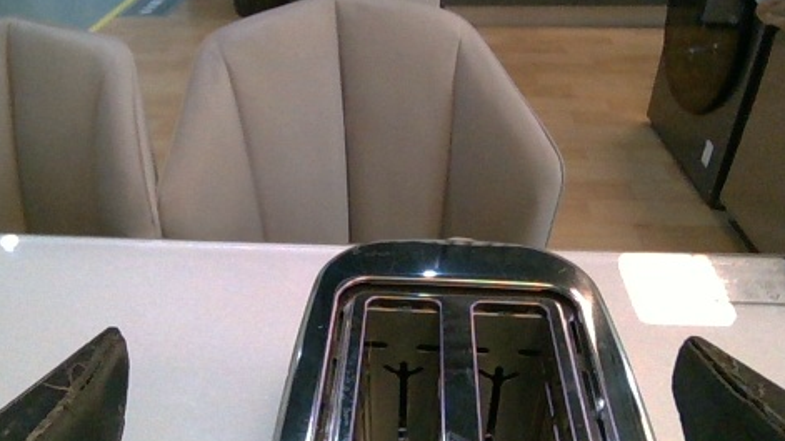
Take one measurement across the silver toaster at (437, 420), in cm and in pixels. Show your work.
True size ≈ 15.2 cm
Edges: (280, 420), (647, 420)
Size in pixels = 647 - 280 = 367 px
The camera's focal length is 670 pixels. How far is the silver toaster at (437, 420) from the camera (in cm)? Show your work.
Depth = focal length · true size / size in pixels = 670 · 15.2 / 367 = 27.7 cm
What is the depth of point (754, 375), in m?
0.088
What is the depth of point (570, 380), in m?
0.296
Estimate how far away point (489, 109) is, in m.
0.831
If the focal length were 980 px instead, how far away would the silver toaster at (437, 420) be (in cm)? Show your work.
Depth = focal length · true size / size in pixels = 980 · 15.2 / 367 = 40.6 cm
